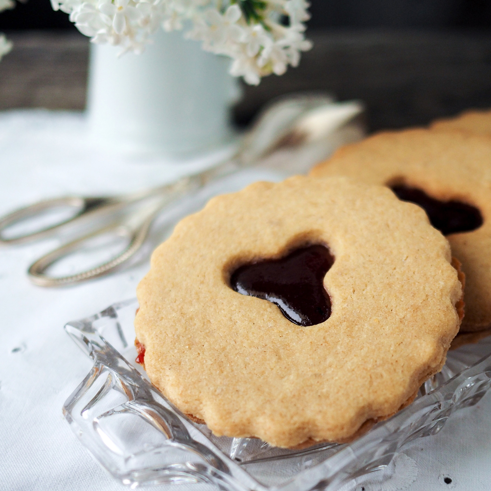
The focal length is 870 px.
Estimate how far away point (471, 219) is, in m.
0.231
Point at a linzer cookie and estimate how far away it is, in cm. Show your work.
Position in the image: (298, 310)
Endpoints: (140, 341), (456, 279)
Apparent size = √((456 - 140)² + (341 - 279)²) = 322 px
Real size ≈ 7.4 cm
Distance from the camera = focal length × real size / apparent size = 870 × 7.4 / 322 = 20.0 cm
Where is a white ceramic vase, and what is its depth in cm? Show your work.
Position in the image: (160, 97)
Endpoints: (88, 97), (238, 97)
Apparent size = 238 - 88 = 150 px
Real size ≈ 5.3 cm
Distance from the camera = focal length × real size / apparent size = 870 × 5.3 / 150 = 30.7 cm
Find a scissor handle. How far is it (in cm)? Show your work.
Position in the image: (80, 243)
Endpoints: (29, 278), (147, 232)
Apparent size = √((147 - 29)² + (278 - 232)²) = 127 px
Real size ≈ 3.7 cm
Distance from the camera = focal length × real size / apparent size = 870 × 3.7 / 127 = 25.3 cm
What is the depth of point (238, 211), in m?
0.224
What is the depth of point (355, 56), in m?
0.357
